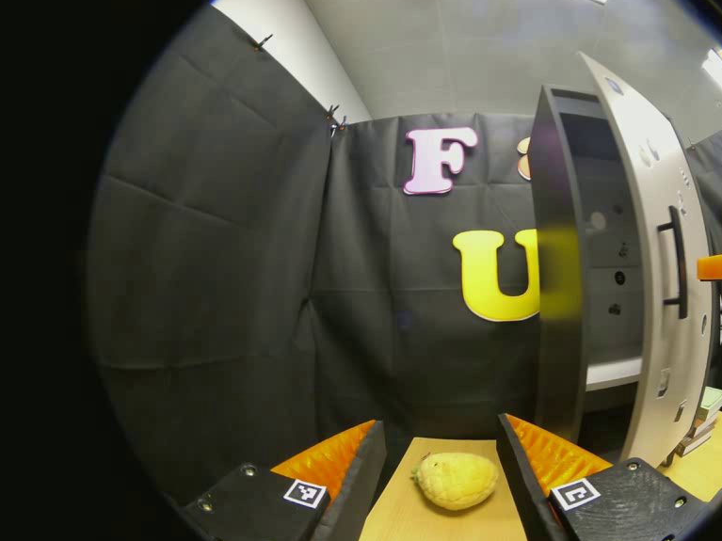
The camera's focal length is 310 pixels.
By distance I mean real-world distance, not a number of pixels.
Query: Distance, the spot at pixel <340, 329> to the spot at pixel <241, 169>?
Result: 79.7 centimetres
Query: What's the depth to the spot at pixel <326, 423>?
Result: 111.7 centimetres
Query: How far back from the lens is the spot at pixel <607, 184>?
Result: 61.1 centimetres
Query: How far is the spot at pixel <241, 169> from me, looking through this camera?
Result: 102.5 centimetres
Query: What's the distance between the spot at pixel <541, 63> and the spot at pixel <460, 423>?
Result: 299.1 centimetres
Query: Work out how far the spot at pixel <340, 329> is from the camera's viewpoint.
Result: 114.5 centimetres
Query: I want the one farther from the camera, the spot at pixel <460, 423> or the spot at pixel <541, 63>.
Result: the spot at pixel <541, 63>
